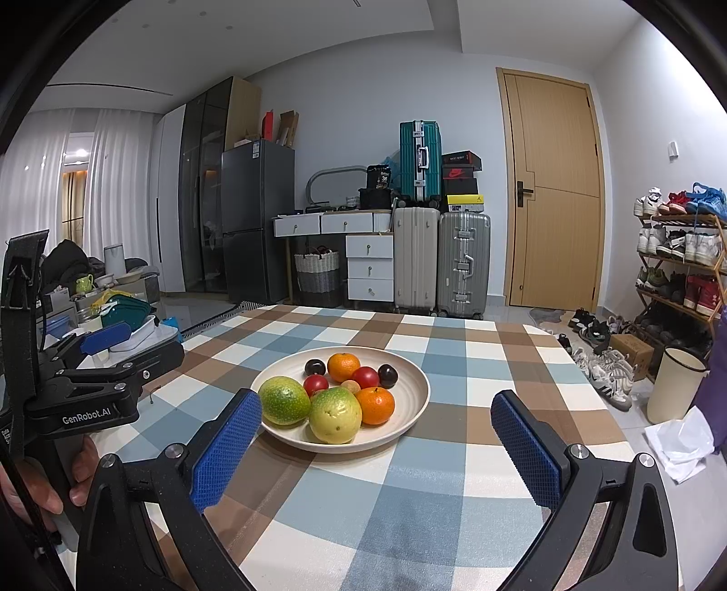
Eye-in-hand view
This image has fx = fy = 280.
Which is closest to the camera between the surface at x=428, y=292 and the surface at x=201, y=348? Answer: surface at x=201, y=348
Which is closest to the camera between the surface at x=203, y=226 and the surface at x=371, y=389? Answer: surface at x=371, y=389
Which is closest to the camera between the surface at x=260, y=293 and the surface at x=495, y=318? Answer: surface at x=495, y=318
